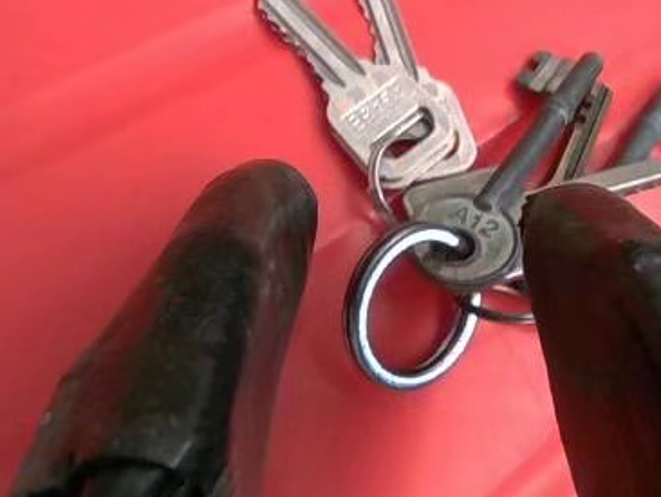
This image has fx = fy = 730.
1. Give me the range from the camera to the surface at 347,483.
It's roughly 11.4 centimeters from the lens.
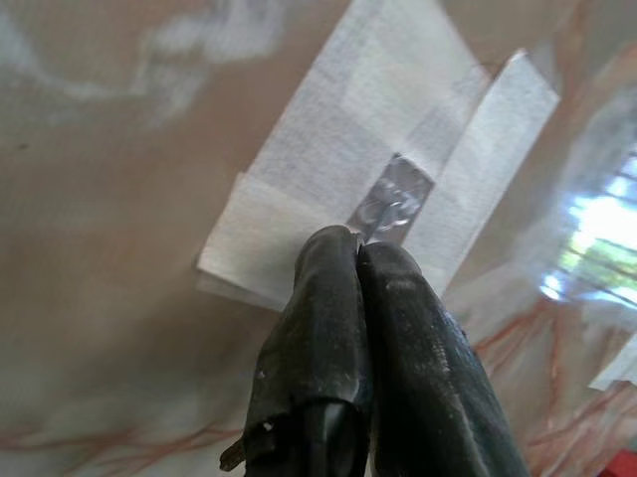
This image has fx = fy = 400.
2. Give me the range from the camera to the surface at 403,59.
It's roughly 9.6 centimeters from the lens.
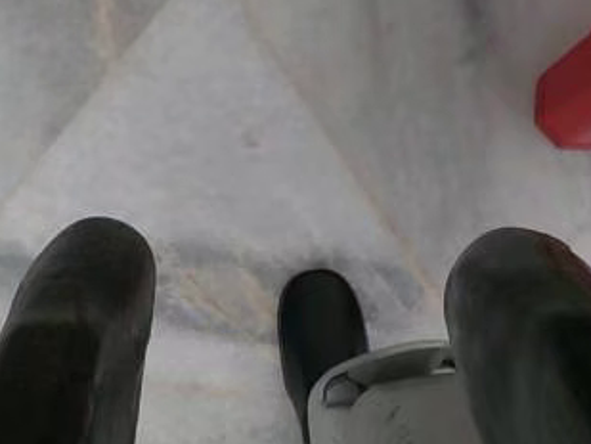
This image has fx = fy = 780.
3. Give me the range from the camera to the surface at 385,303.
It's roughly 64.5 centimeters from the lens.
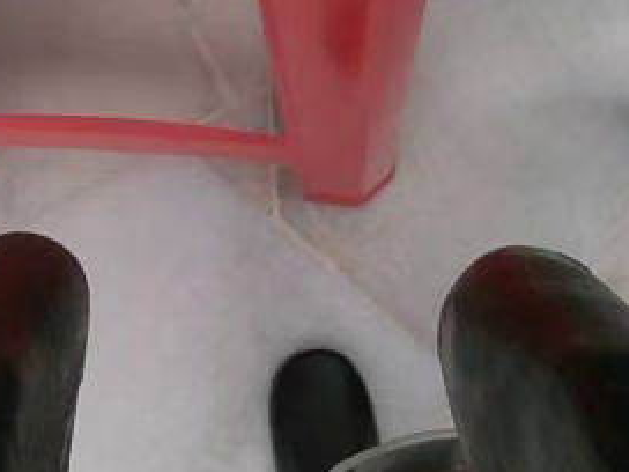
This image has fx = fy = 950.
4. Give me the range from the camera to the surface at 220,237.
It's roughly 64.7 centimeters from the lens.
